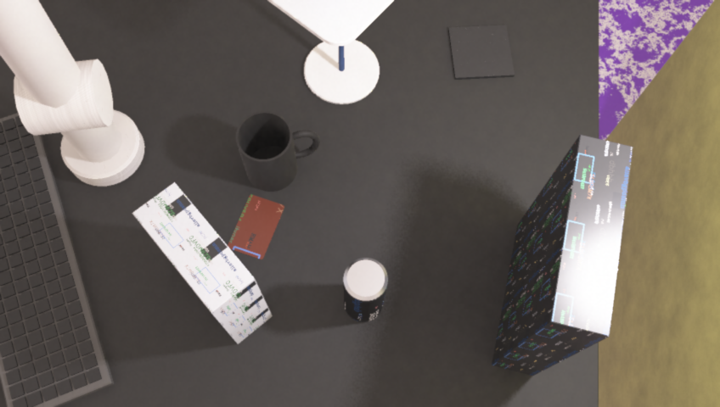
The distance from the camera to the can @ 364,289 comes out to 82 centimetres.
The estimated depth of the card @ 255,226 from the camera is 99 centimetres.
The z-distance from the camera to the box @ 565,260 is 68 centimetres.
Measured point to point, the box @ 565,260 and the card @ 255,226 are 47 centimetres apart.
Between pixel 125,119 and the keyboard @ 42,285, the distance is 26 centimetres.
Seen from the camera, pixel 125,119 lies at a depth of 101 centimetres.
